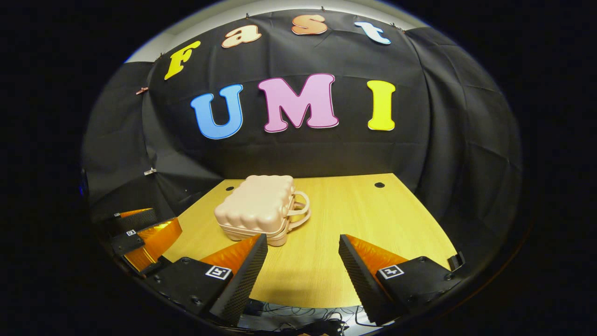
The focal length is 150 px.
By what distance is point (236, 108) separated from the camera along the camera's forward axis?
0.626 meters

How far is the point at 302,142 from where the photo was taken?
2.401ft

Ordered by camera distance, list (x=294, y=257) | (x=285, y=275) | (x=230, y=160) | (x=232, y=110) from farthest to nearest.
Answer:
(x=230, y=160), (x=232, y=110), (x=294, y=257), (x=285, y=275)

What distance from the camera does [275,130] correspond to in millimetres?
701

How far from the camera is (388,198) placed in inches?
22.70

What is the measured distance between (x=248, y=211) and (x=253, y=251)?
29.2 cm

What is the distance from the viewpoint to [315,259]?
0.351 meters

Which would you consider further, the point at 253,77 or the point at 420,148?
the point at 420,148

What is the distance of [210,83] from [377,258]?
0.914 m

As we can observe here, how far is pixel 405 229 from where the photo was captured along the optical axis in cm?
38.4

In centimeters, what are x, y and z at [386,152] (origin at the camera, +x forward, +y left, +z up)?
(72.7, -49.3, 12.5)

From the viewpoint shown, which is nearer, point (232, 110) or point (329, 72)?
point (329, 72)

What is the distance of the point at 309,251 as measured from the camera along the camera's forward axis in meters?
0.381

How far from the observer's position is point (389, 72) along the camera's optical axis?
491 mm

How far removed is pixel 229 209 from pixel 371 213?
50.2 centimetres

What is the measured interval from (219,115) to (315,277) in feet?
2.796

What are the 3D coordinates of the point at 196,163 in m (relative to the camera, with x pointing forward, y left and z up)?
(0.826, 0.682, 0.071)

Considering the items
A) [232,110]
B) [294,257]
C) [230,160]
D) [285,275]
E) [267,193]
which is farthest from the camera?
[230,160]

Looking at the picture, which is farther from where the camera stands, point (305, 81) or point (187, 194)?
point (187, 194)

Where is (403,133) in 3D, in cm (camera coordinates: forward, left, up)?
(65.8, -58.1, 24.5)

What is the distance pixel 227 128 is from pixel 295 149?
0.378m

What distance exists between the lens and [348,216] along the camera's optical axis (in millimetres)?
519

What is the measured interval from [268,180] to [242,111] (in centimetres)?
41.7
